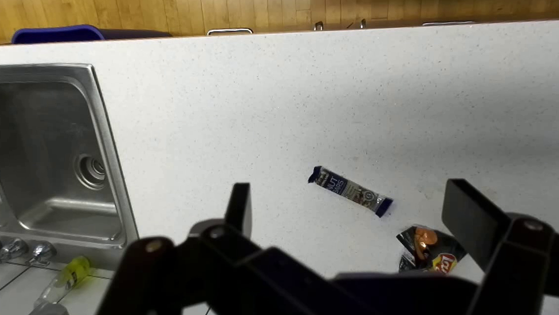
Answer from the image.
Distance of pixel (461,29) from the lens, in cm? Return JSON.
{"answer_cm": 56.4}
what depth is pixel (26,231) at
Measure in cm. Return JSON.
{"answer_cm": 108.4}
Can you tell how far pixel (294,76) is from the camera, in cm? Return JSON.
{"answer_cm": 66.1}
How far from the camera would you say pixel (192,173) is, in cm? Return JSON.
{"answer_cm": 80.2}
Need depth of pixel (64,6) from the camera. Measure in cm. Return JSON.
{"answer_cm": 196.0}
what is distance between pixel (461,29) and pixel (294,76)
Measure in cm. Return JSON.
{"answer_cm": 28.0}
closer to camera: pixel (494,51) or pixel (184,26)? Return JSON.
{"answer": "pixel (494,51)"}
